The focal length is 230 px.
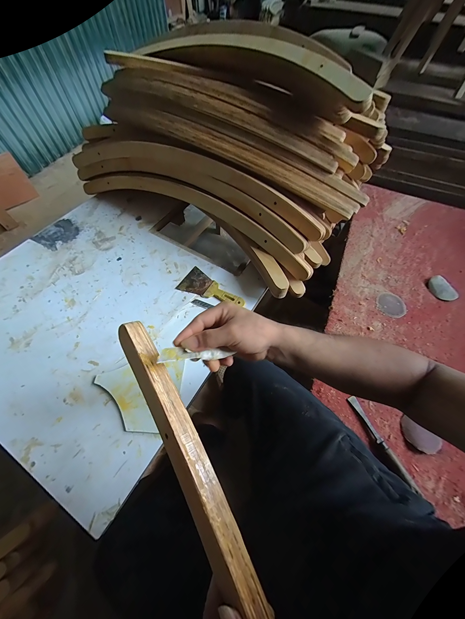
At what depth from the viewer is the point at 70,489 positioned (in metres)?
0.44

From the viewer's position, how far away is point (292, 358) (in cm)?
31.3

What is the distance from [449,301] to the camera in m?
0.78

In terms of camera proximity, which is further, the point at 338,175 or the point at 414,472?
the point at 338,175

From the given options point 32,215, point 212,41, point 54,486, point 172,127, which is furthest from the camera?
point 32,215

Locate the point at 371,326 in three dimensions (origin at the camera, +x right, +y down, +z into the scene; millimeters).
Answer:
(434, 54, 712)

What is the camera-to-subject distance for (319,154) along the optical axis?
1.925 ft

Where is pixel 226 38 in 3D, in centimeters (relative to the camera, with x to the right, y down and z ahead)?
(-1.8, -78.8, 66.0)

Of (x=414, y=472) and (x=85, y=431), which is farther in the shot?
(x=414, y=472)

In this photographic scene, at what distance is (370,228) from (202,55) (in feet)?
2.79

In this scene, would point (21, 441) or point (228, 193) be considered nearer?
point (21, 441)

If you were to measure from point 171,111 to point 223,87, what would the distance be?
0.16 m

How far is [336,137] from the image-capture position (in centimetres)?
63.0

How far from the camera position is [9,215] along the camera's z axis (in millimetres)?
1889

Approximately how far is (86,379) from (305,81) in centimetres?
89.5

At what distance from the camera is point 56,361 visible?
0.56m

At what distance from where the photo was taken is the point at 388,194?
1065 mm

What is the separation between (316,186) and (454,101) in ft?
5.92

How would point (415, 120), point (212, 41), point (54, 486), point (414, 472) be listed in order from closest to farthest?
point (54, 486) → point (414, 472) → point (212, 41) → point (415, 120)

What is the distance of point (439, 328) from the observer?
2.395 feet

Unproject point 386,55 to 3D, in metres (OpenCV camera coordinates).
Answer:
(1.052, -1.743, 1.557)

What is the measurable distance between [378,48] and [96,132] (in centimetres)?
207.8

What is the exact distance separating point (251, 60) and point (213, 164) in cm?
34.1
